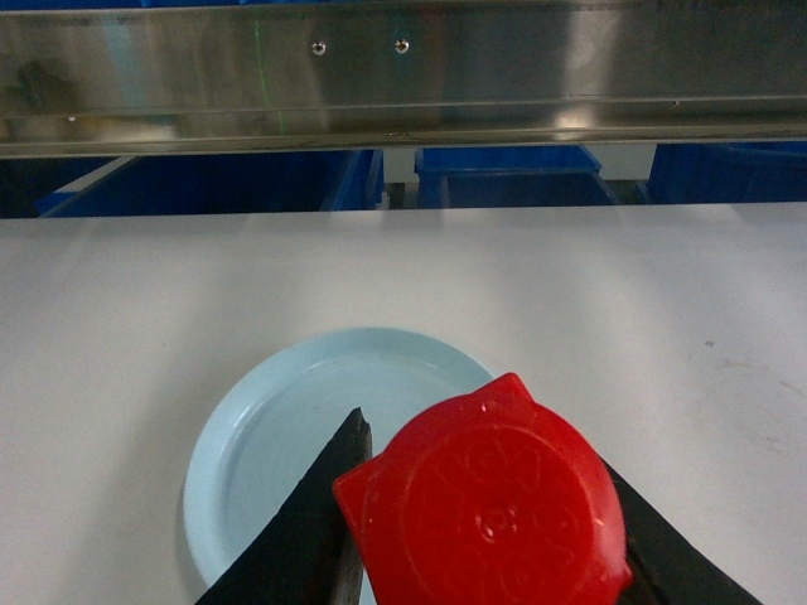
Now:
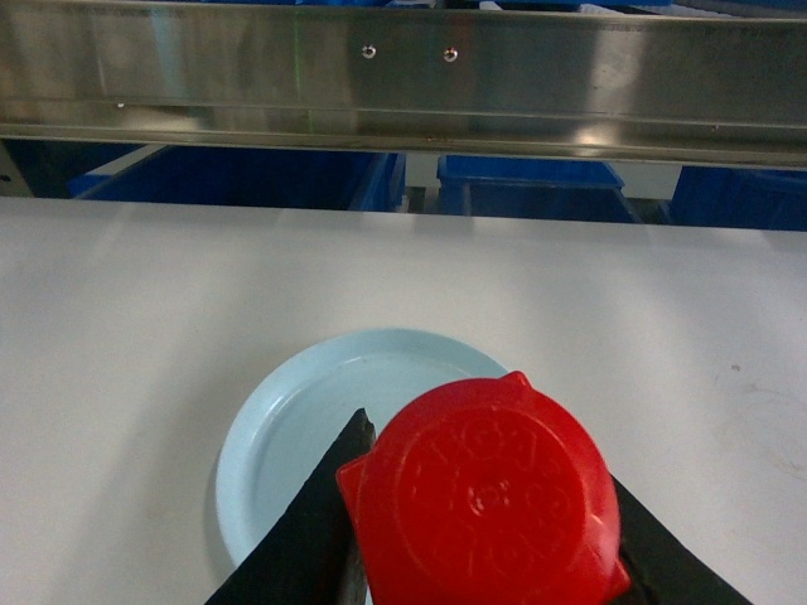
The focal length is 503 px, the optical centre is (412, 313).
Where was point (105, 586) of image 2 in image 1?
out of view
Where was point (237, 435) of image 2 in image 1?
[206, 446]
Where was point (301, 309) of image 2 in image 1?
[271, 314]
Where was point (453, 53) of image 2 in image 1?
[404, 44]
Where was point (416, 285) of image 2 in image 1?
[387, 282]
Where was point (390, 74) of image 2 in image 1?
[343, 71]
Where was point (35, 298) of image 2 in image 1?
out of view
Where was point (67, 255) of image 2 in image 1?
[31, 275]
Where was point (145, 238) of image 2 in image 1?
[111, 253]
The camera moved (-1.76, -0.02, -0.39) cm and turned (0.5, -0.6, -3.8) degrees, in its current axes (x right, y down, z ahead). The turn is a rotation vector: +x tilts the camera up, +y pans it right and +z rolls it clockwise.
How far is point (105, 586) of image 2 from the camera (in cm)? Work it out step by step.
In image 1: out of view, so can't triangulate
Depth ~ 24.0 cm
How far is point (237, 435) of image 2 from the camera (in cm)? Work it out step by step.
In image 1: (206, 446)
Lens distortion: small
With the camera's turn undone = (206, 446) rotated by (-0.5, 0.6, 3.8) degrees = (203, 436)
Shift in x = 203 - 237 = -34 px
Pixels from centre = 203 - 412 = -209 px
Depth = (focal length * move right - pixels from centre * move ahead) / shift = (503 * (-1.76) - (-209) * (-0.39)) / (-34) = (-885.28 - 81.51) / (-34) = -966.79 / (-34) = 28.4 cm
